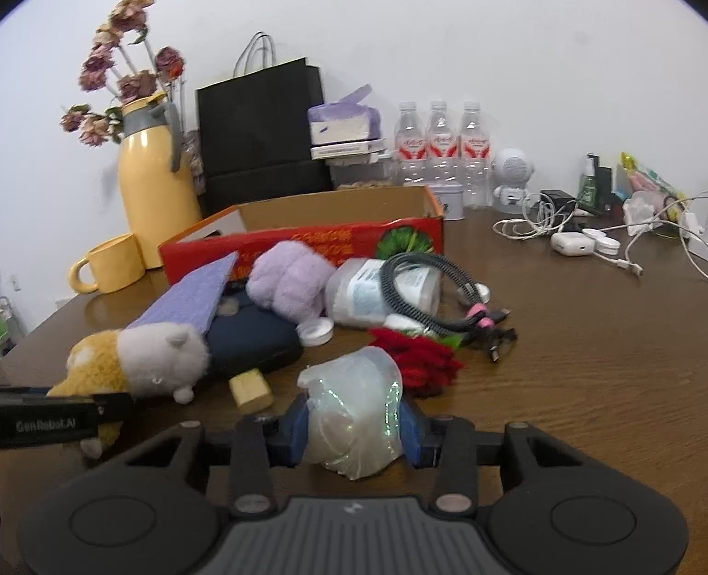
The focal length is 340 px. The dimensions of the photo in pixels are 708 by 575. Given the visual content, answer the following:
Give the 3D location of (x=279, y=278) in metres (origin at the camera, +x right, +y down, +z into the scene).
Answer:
(-0.054, -0.007, 0.247)

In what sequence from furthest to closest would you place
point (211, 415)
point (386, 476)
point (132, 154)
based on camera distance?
point (132, 154)
point (211, 415)
point (386, 476)

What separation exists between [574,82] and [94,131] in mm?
974

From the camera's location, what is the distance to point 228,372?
0.724ft

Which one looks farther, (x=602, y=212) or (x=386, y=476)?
(x=602, y=212)

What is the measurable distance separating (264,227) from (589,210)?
634 mm

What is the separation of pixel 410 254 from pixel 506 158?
44.1 centimetres

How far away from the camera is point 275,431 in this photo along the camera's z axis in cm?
9.3

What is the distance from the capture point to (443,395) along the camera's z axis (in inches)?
7.69

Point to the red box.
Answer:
[308, 239]

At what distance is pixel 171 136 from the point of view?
45.1 centimetres

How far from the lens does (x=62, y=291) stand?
0.943 metres

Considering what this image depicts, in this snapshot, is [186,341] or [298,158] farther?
[298,158]

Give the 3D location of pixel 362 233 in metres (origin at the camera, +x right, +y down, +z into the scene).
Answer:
(0.009, -0.052, 0.331)

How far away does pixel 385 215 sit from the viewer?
530mm

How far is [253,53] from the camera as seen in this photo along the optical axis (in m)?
0.588

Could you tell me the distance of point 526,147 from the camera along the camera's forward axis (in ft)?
1.972

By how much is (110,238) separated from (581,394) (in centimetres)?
110.4
